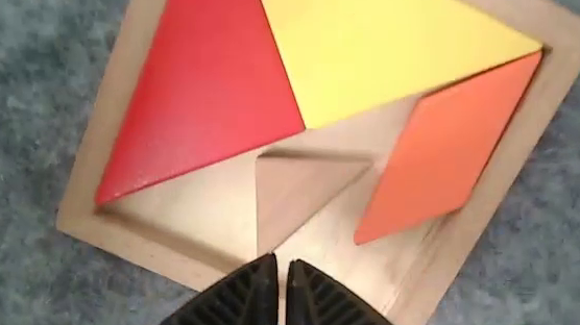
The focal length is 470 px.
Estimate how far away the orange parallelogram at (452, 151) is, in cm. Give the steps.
True size: about 2.7 cm
Edge pixels: (404, 126), (483, 168)
Apparent size = sqrt((483 - 404)^2 + (168 - 126)^2) = 89 px
Depth = focal length * true size / apparent size = 470 * 2.7 / 89 = 14.3 cm
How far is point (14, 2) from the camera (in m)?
0.139
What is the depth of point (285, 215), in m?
0.147
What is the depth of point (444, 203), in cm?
14.2
